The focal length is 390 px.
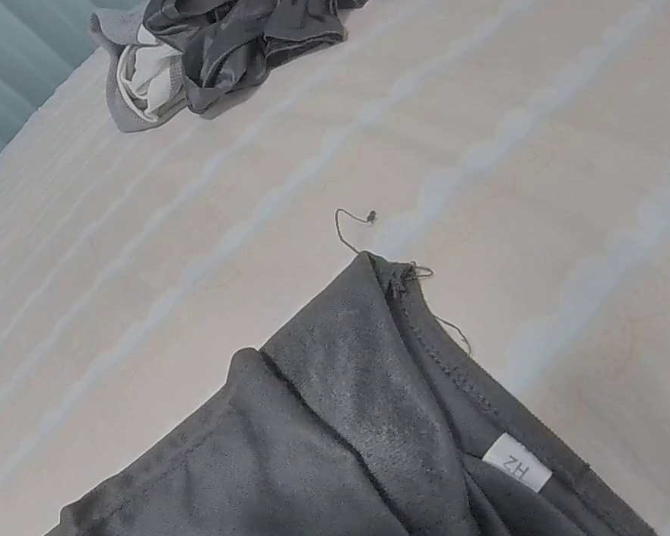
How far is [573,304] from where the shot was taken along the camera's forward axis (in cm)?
14.4

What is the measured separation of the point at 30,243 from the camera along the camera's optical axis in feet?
1.184

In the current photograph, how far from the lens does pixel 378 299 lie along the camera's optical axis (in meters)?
0.155

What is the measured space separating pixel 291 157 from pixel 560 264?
162mm

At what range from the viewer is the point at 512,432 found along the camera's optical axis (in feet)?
0.404

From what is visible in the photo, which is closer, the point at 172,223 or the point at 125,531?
the point at 125,531

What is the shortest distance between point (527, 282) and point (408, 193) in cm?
7.1

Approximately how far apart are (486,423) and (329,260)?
0.101 metres

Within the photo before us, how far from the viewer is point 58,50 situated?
112.0 cm

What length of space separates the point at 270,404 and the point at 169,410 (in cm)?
5.9

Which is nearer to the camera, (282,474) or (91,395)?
(282,474)

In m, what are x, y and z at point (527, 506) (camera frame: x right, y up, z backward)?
(0.062, -0.066, -0.103)

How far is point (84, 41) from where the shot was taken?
3.808 ft

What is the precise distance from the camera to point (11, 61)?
1030 millimetres

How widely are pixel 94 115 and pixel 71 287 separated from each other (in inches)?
14.49

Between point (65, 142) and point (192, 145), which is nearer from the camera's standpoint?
point (192, 145)

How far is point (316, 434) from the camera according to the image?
0.140 metres

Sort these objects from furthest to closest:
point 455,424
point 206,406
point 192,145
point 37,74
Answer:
point 37,74, point 192,145, point 206,406, point 455,424

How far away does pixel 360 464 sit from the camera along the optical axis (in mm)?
127

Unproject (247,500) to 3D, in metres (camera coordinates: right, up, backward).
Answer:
(-0.030, -0.089, -0.132)

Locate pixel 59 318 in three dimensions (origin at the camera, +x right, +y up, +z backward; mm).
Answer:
(-211, -31, -255)

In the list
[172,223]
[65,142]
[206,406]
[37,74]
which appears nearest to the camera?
[206,406]

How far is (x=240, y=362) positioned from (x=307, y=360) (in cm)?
3.2
